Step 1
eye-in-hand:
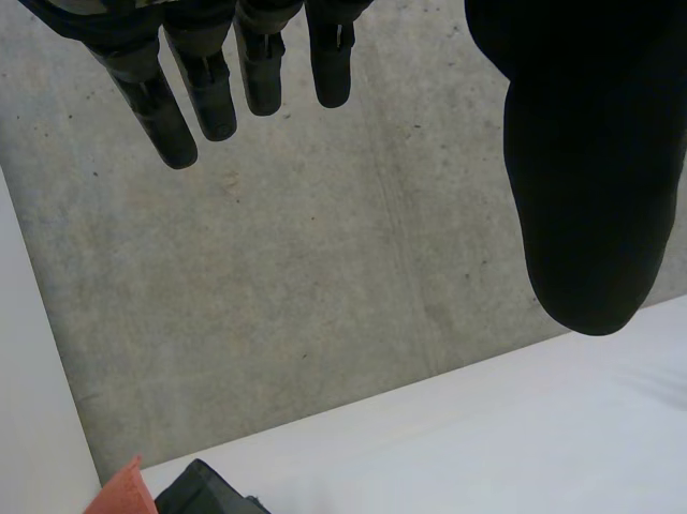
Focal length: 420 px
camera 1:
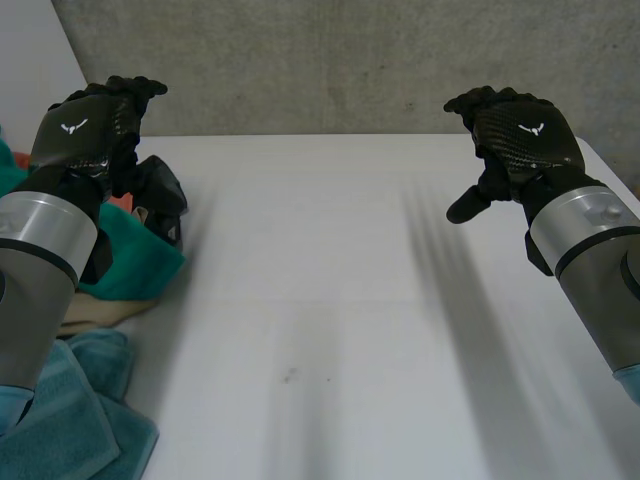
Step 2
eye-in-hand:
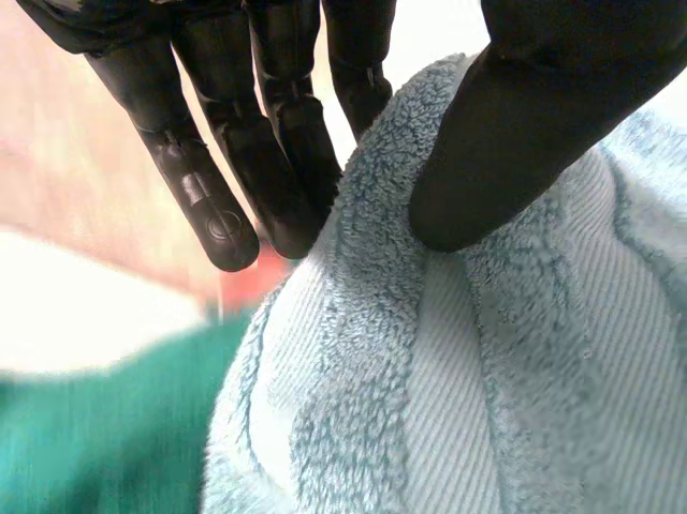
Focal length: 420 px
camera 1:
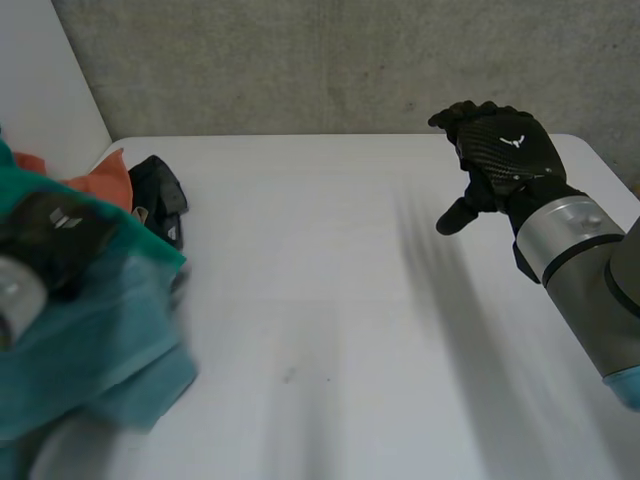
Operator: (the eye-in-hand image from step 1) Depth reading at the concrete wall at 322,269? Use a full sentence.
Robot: The z-distance from the camera to the concrete wall at 322,269 is 0.704 m.
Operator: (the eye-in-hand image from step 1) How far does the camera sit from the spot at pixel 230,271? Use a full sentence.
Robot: The picture puts the spot at pixel 230,271 at a depth of 0.681 m.
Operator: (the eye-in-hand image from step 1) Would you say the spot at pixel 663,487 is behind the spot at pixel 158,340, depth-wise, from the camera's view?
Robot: no
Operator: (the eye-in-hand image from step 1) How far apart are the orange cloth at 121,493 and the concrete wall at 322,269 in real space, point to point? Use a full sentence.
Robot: In the real scene, the orange cloth at 121,493 and the concrete wall at 322,269 are separated by 0.412 m, point to point.
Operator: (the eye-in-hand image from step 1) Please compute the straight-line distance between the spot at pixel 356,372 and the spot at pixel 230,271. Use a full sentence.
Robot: The actual distance between the spot at pixel 356,372 and the spot at pixel 230,271 is close to 0.272 m.
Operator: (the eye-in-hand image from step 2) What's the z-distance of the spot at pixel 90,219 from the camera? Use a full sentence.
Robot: From the lens, the spot at pixel 90,219 is about 0.671 m away.
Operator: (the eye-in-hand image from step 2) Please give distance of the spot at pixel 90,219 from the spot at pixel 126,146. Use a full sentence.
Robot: The vector from the spot at pixel 90,219 to the spot at pixel 126,146 has a length of 0.132 m.
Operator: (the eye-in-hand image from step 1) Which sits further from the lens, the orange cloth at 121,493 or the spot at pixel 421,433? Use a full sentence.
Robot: Looking at the spot at pixel 421,433 and the orange cloth at 121,493, the one further back is the spot at pixel 421,433.
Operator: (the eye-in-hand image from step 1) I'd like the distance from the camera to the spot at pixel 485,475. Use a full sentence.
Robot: Relative to the camera, the spot at pixel 485,475 sits at a depth of 0.426 m.
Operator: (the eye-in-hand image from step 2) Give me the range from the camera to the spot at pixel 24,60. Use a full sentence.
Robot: The range from the camera to the spot at pixel 24,60 is 0.566 m.
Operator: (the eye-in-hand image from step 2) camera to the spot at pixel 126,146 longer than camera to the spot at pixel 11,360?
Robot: yes
